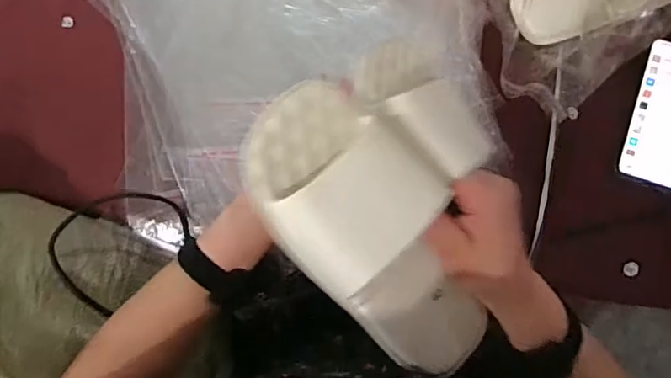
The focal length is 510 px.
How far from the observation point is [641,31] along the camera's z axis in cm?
53.0

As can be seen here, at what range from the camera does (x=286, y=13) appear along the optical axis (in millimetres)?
571

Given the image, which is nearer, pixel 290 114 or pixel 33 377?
pixel 290 114

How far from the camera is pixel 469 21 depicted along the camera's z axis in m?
0.557

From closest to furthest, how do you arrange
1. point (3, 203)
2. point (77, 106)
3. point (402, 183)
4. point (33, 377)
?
1. point (402, 183)
2. point (33, 377)
3. point (3, 203)
4. point (77, 106)

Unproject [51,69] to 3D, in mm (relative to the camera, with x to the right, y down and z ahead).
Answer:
(-325, -137, 598)

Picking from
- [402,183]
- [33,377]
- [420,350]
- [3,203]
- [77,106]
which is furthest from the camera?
[77,106]

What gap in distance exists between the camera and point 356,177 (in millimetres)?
313

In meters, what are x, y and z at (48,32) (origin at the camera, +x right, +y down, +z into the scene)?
(-0.328, -0.179, 0.596)

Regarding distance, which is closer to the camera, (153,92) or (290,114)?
(290,114)

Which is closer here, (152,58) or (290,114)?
(290,114)

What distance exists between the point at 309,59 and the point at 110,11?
0.775ft

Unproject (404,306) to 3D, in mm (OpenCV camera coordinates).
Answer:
(51, 85, 370)

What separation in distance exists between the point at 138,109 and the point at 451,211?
381mm

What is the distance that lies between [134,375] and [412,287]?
0.238 metres

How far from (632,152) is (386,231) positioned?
37.1 centimetres

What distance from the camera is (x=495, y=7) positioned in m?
0.566

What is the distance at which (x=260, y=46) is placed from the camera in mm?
573

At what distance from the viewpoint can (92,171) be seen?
588 mm

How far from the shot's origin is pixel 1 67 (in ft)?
1.969

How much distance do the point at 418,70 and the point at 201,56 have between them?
0.271m

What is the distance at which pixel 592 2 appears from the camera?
0.546 meters

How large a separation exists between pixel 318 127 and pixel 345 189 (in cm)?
5.3
